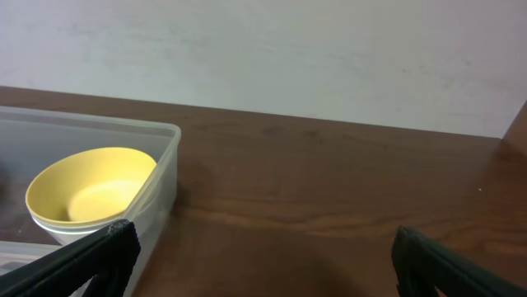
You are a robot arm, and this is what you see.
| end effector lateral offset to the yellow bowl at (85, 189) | Left: 20.8 cm. |
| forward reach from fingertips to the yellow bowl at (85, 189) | 19.0 cm. |
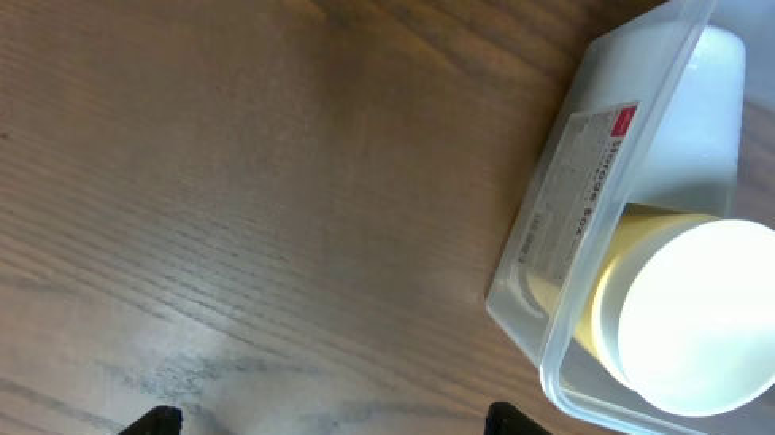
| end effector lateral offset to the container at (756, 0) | Right: 17.1 cm. |
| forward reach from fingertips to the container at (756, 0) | 15.2 cm. |
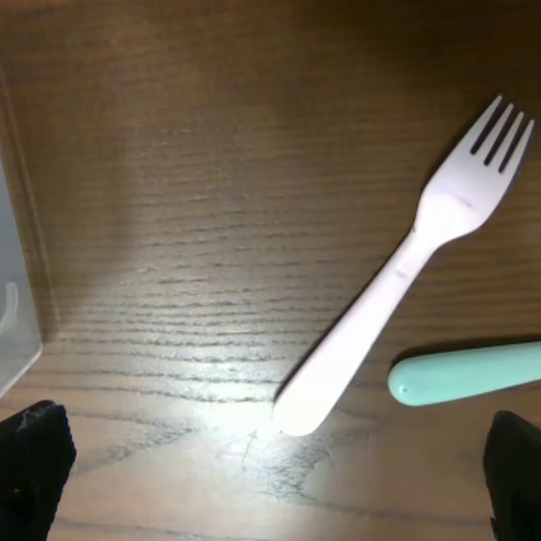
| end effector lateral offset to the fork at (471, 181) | Right: 7.2 cm. |
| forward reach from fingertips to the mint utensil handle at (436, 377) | 9.6 cm. |
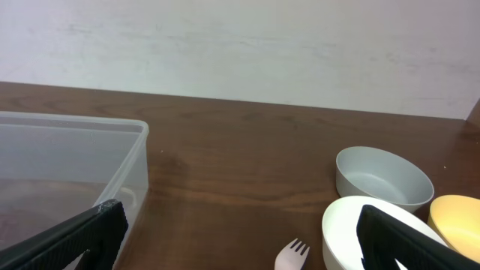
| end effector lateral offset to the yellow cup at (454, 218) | Right: 26.9 cm. |
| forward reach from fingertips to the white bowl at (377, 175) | 25.1 cm. |
